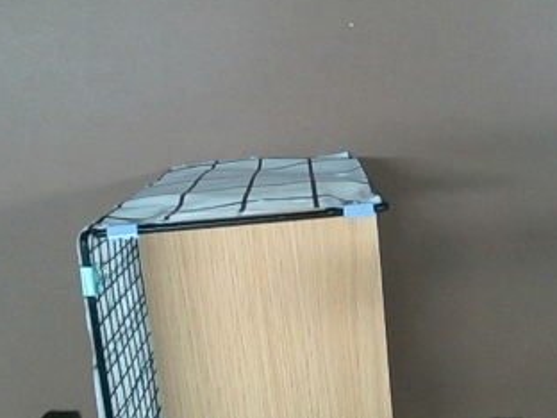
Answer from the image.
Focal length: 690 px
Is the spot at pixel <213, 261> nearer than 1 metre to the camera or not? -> yes
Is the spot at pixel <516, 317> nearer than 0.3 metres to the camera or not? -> no
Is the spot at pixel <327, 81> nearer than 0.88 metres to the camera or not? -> yes
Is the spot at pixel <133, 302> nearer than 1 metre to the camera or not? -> yes
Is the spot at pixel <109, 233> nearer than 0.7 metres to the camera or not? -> yes
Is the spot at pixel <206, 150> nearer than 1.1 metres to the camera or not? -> yes
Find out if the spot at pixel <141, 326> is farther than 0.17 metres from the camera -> yes
